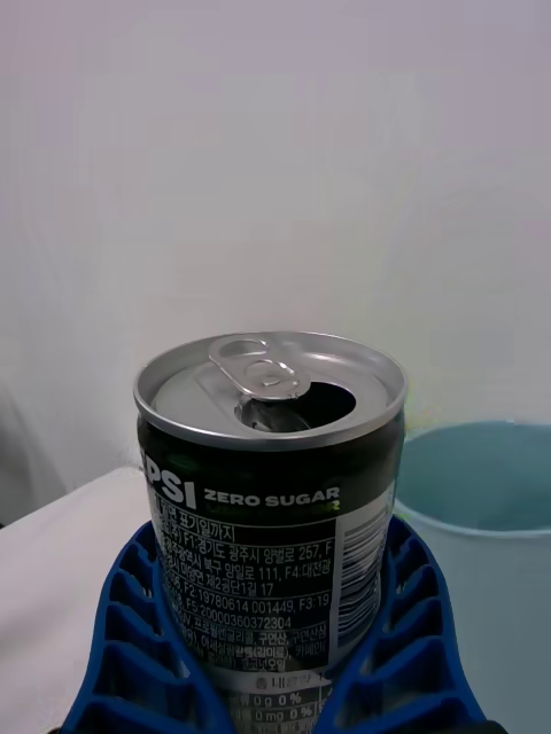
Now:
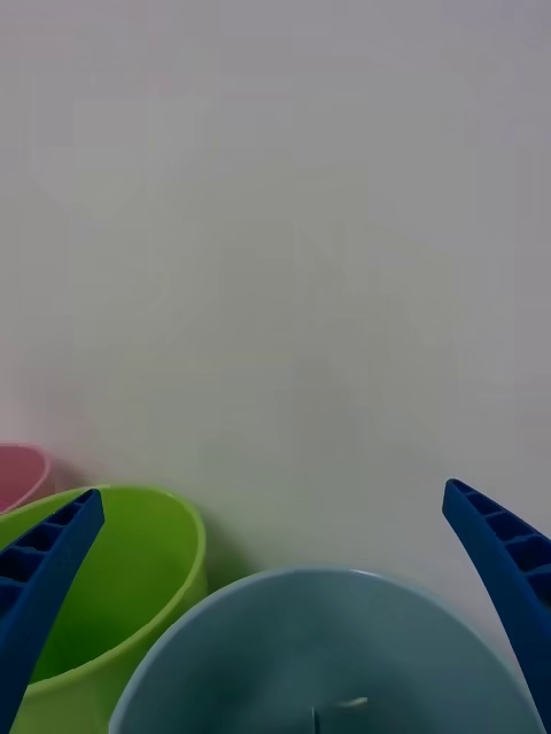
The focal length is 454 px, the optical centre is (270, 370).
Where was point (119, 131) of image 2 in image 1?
[328, 186]
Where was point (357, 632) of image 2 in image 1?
[500, 464]
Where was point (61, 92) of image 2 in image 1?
[289, 168]
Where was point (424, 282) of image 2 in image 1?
[527, 250]
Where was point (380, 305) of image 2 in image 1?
[501, 267]
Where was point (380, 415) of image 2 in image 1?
[505, 335]
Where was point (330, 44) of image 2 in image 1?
[461, 128]
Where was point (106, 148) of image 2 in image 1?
[318, 196]
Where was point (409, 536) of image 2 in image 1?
[530, 412]
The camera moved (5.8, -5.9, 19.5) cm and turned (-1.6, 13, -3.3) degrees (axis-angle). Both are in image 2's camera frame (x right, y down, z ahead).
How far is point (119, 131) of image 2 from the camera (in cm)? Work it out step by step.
In image 1: (328, 186)
Lens distortion: small
With the camera's turn undone = (328, 186) rotated by (1.6, -13, 3.3) degrees = (236, 173)
Disparity in x = 236 - 119 = 117 px
Pixels from centre = 236 - 270 = -34 px
Depth = (focal length × move right - pixels from centre × move ahead) / disparity = (454 × 5.8 - (-34) × 19.5) / 117 = (2633.2 - (-663)) / 117 = 3296.2 / 117 = 28.2 cm
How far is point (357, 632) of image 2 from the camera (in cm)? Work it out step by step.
In image 1: (500, 464)
Lens distortion: small
With the camera's turn undone = (500, 464) rotated by (1.6, -13, 3.3) degrees = (377, 453)
Disparity in y = 453 - 632 = -179 px
Pixels from centre = 453 - 370 = 83 px
Depth = (focal length × move down - pixels from centre × move ahead) / disparity = (454 × (-5.9) - 83 × 19.5) / (-179) = (-2678.6 - 1618.5) / (-179) = -4297.1 / (-179) = 24.0 cm
